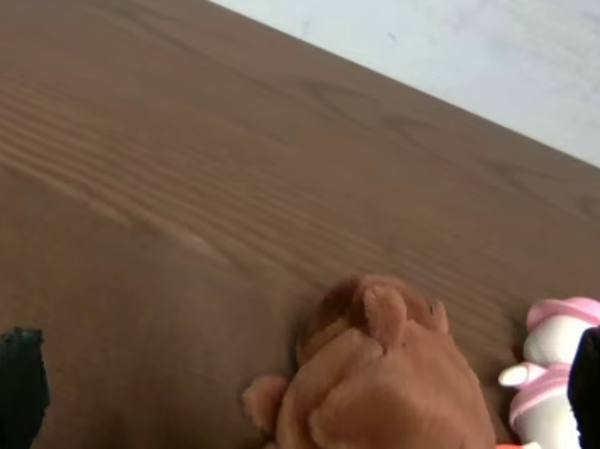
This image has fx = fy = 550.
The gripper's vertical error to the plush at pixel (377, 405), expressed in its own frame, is 79 mm down.
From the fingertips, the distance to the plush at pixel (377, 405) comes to 101 mm.
